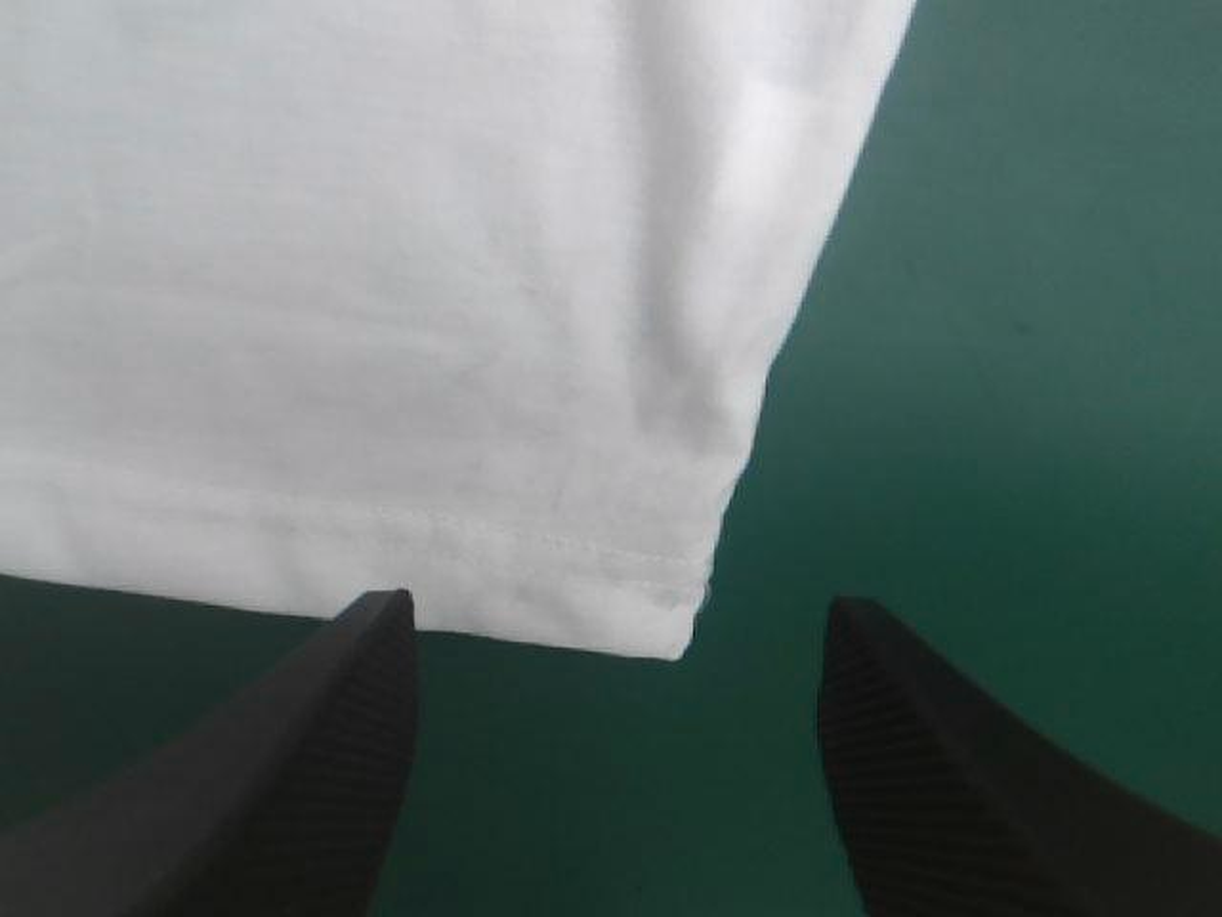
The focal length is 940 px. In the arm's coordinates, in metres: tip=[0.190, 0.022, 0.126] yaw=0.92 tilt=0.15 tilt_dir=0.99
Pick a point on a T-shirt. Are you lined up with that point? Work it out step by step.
T-shirt: pixel (384, 287)
Spot straight below the gripper: (577, 497)
Offset right in the picture ≈ -0.031 m
Offset up in the picture ≈ 0.038 m
Picture right, in the arm's axes = (cos(yaw), sin(yaw)) = (cos(0.92), sin(0.92)) = (0.606, 0.796)
Picture up, in the arm's axes = (-sin(yaw), cos(yaw)) = (-0.796, 0.606)
Move = offset right · picture right + offset up · picture up = -0.031 · (0.606, 0.796) + 0.038 · (-0.796, 0.606) = (-0.049, -0.002) m
Target = tip + move = (0.190, 0.022) + (-0.049, -0.002) = (0.141, 0.020) m
Distance to move = √((-0.049)² + (-0.002)²) = 0.049 m
Lined up (within 0.02 m)? 0.049 ≥ 0.02, so no
